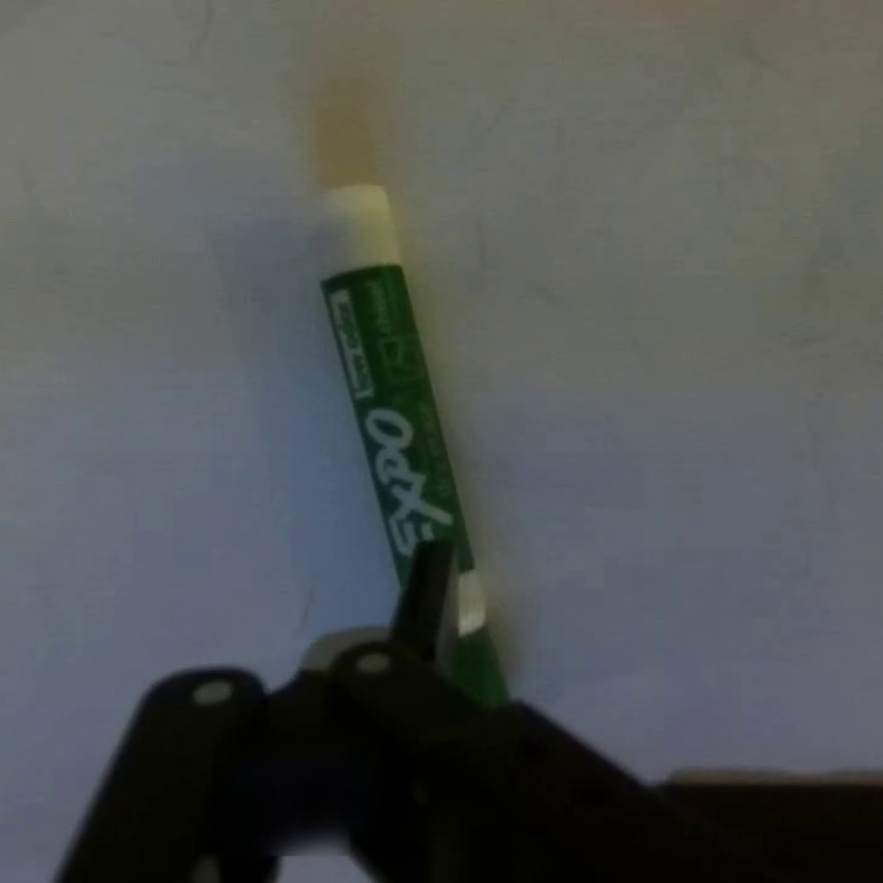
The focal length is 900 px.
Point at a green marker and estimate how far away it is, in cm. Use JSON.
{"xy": [364, 283], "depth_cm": 18.0}
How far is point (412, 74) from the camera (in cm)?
19.3
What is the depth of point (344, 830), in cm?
11.6
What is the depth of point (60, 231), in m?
0.20
